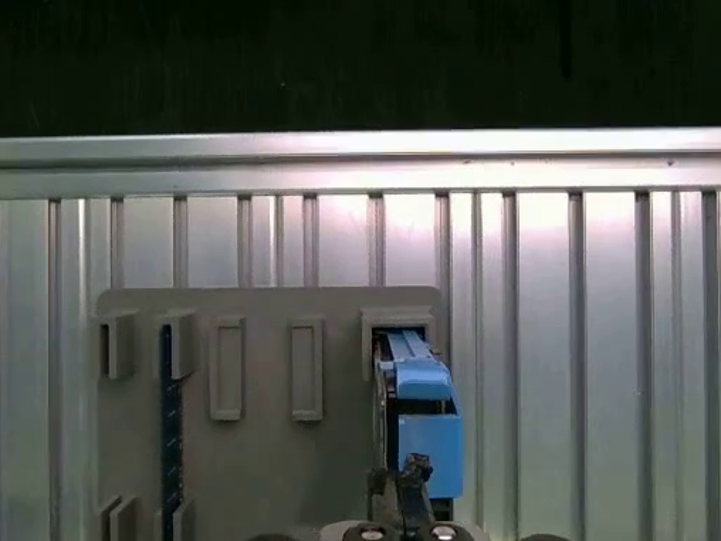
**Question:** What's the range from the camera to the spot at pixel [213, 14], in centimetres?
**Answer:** 113.0 cm.

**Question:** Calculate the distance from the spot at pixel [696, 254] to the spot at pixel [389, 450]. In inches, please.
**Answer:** Best guess: 9.8 in.

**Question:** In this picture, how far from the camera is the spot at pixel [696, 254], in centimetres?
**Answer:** 33.1 cm.

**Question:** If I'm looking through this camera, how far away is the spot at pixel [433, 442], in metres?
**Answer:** That's 0.182 m.

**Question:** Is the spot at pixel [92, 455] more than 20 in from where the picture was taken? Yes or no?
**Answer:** no

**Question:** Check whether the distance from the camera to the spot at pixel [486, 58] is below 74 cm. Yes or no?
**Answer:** no

